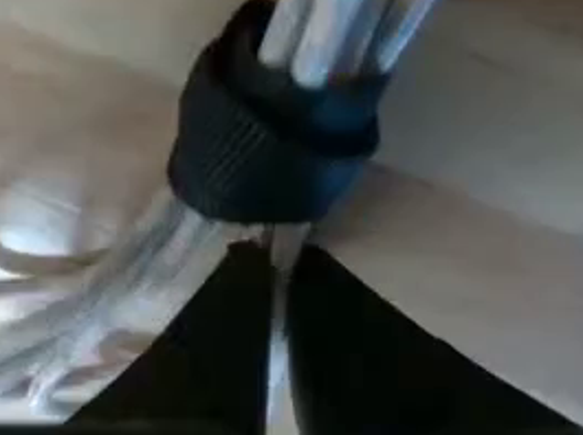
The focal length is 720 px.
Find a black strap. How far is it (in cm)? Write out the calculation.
Position in the image: (278, 139)
Edge pixels: (190, 76), (348, 184)
Span in pixels = sqrt((348 - 190)^2 + (184 - 76)^2) = 191 px
True span ≈ 2.3 cm
Distance = focal length * true span / span in pixels = 720 * 2.3 / 191 = 8.7 cm
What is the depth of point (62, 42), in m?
0.097
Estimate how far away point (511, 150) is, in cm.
8.9
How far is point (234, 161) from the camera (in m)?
0.084
